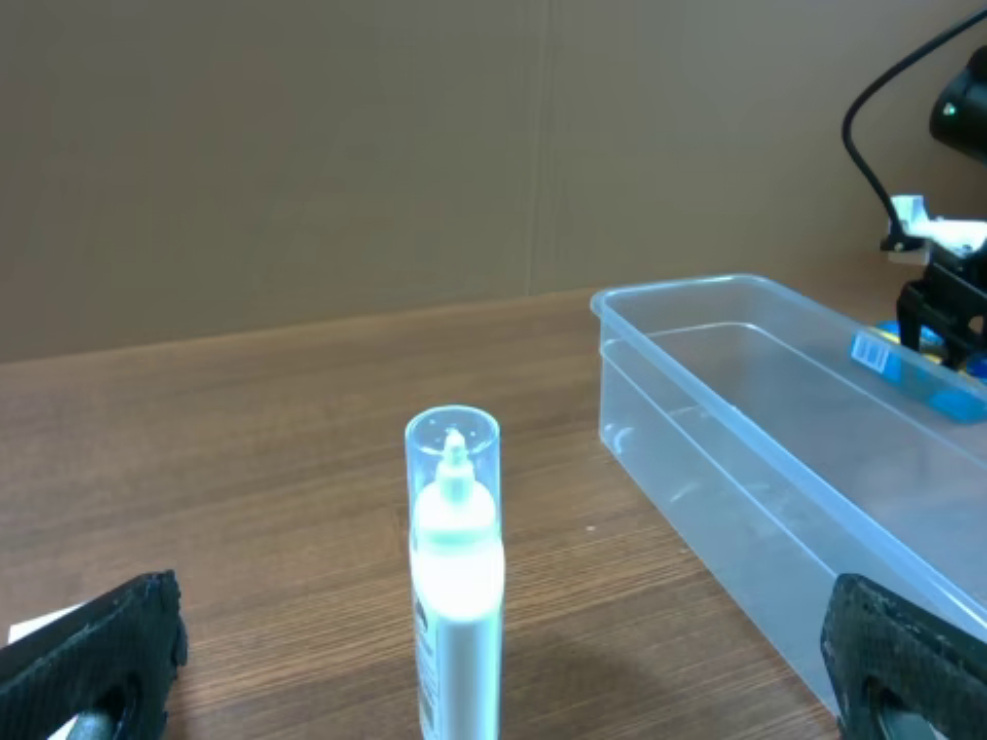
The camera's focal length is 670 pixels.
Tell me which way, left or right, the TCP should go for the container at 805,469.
right
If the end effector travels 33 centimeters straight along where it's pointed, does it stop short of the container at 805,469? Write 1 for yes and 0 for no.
0
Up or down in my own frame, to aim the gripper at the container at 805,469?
down
